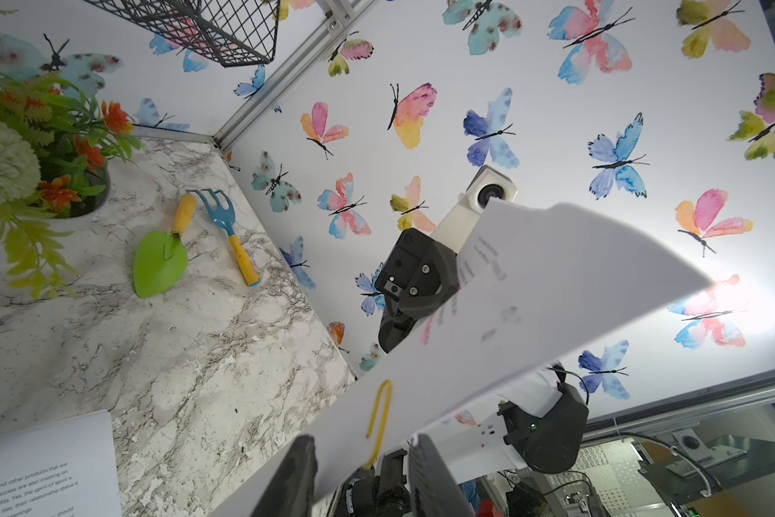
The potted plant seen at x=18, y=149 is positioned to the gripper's left.
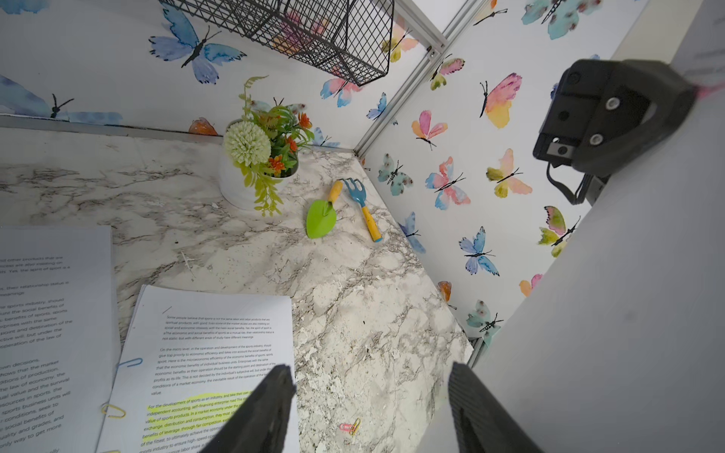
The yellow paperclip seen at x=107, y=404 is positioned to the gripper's left.
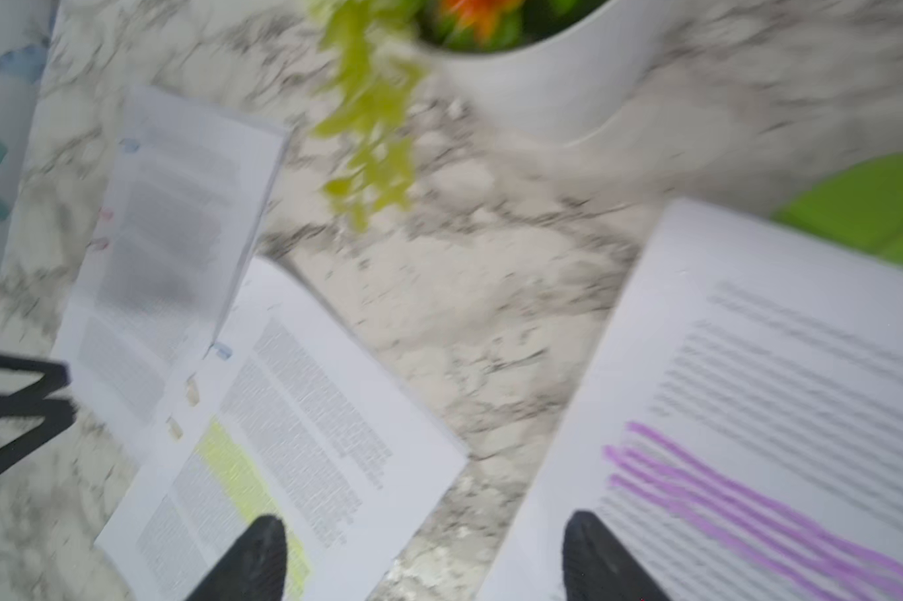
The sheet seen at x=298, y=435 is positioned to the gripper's left.
